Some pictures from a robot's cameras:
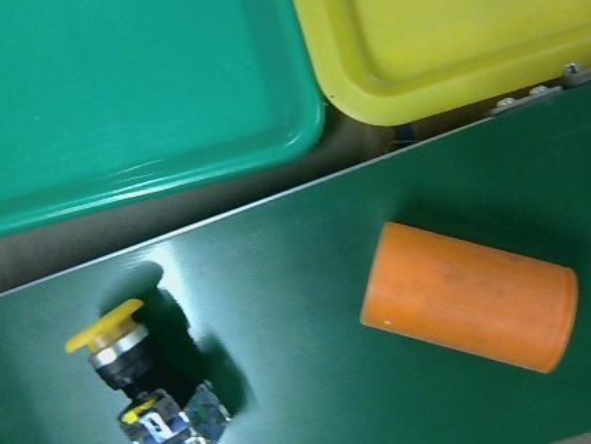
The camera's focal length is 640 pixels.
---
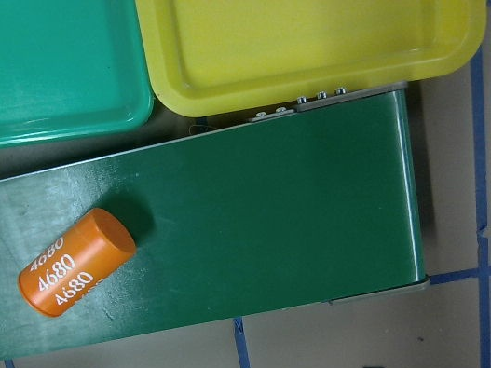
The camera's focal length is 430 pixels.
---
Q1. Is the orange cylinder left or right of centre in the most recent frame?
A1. left

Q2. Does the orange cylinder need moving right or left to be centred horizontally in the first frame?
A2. left

